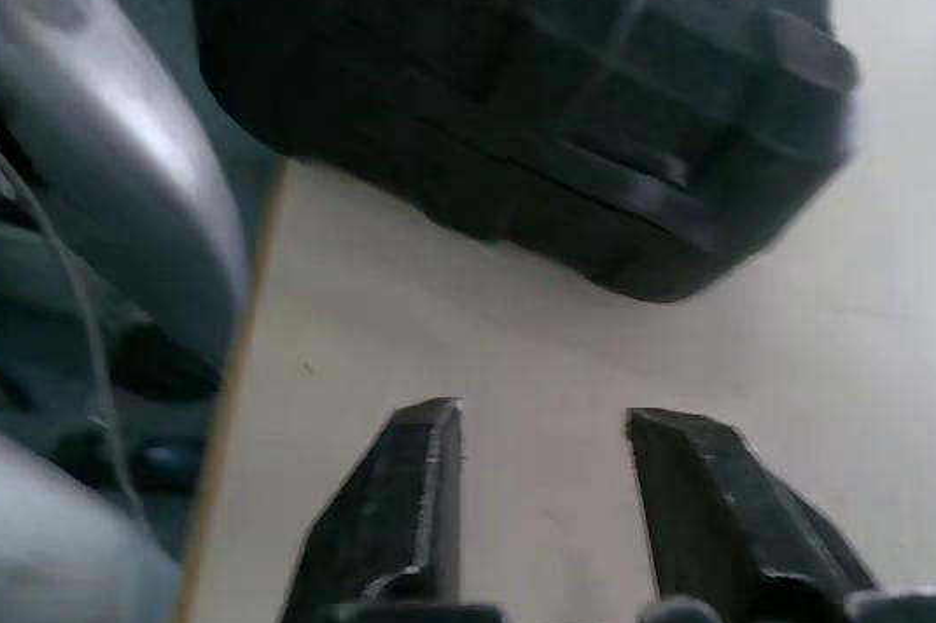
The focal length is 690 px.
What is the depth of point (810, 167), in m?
0.14
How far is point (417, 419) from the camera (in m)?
0.09
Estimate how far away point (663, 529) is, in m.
0.09
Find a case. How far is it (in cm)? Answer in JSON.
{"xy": [543, 111], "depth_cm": 13.7}
